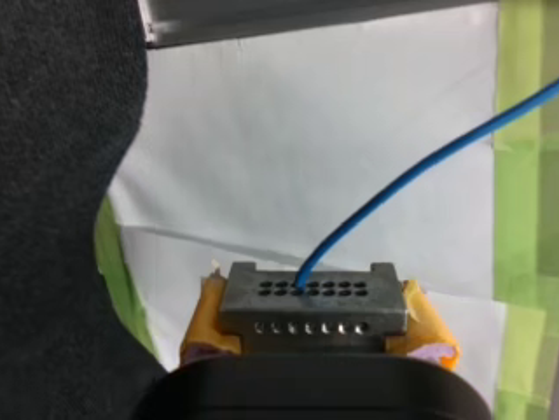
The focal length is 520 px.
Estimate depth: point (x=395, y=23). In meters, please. ~0.346 m
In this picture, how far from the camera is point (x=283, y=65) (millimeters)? ~396 mm
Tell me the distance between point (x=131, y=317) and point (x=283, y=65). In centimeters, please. ~35.9 cm
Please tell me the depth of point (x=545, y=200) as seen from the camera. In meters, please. ~0.341 m
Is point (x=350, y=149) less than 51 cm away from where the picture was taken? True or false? true
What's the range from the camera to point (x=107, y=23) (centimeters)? ~43.5 cm
